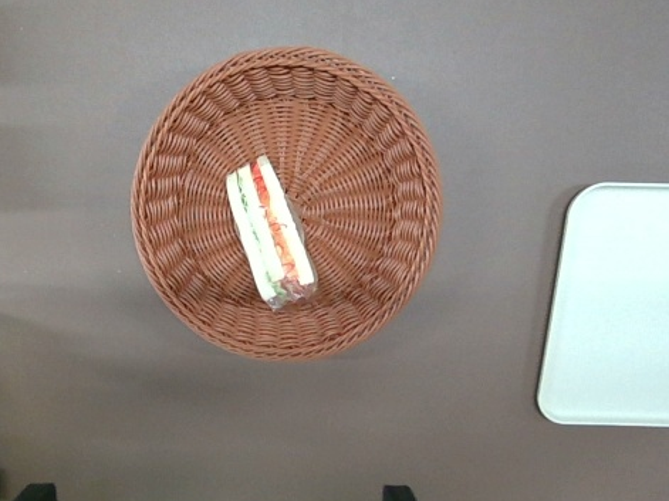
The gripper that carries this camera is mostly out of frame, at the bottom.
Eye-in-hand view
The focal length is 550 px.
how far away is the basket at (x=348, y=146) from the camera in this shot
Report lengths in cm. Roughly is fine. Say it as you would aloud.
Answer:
fifty-four centimetres
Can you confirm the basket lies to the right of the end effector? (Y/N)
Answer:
Y
